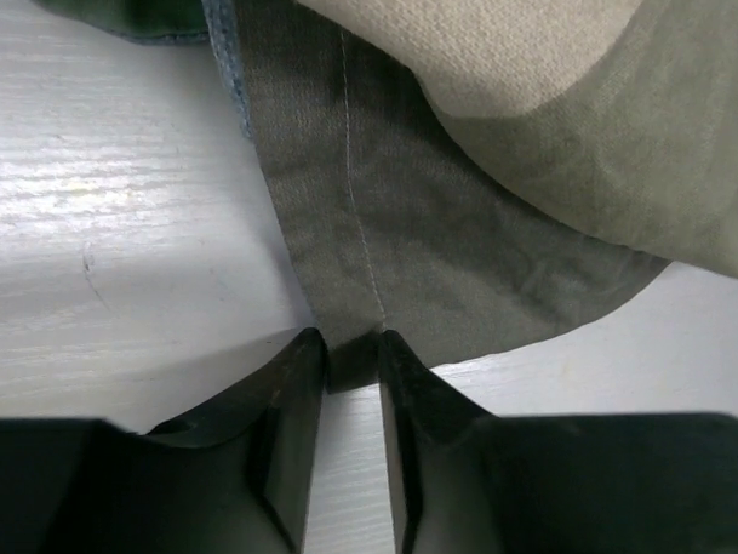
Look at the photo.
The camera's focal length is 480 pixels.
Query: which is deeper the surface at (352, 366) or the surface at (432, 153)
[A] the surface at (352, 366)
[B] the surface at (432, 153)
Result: A
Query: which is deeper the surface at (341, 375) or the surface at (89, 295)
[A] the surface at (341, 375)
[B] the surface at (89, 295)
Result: A
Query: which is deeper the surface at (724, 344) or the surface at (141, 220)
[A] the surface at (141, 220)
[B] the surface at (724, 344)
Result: B
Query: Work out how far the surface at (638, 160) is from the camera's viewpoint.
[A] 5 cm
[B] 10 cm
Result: B
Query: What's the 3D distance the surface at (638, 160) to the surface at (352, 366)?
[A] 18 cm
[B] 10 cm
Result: B
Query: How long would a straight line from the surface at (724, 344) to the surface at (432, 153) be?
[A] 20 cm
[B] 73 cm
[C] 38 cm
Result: A
